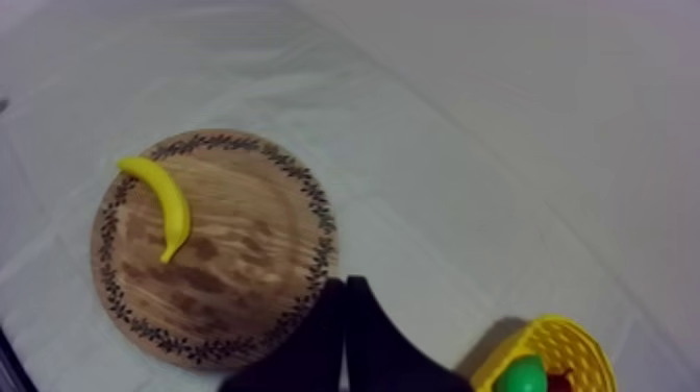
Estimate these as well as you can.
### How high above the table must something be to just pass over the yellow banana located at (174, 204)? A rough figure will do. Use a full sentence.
The top of the yellow banana located at (174, 204) is 4 cm above the table.

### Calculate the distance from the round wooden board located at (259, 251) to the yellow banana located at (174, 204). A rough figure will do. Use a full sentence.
The vector from the round wooden board located at (259, 251) to the yellow banana located at (174, 204) has a length of 11 cm.

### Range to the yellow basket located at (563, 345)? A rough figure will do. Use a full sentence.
Seen from the camera, the yellow basket located at (563, 345) lies at a depth of 43 cm.

